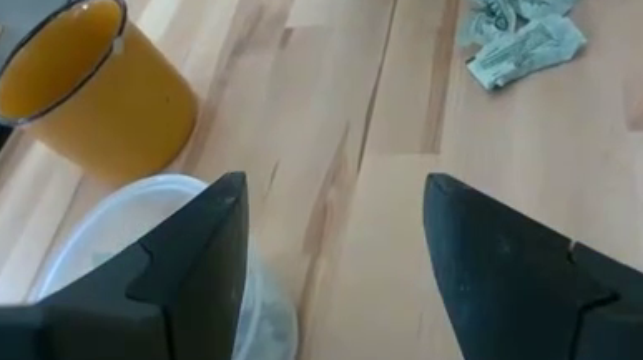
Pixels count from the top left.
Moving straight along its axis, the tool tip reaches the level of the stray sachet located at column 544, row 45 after 188 mm.
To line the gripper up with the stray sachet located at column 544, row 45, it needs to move 127 mm right.
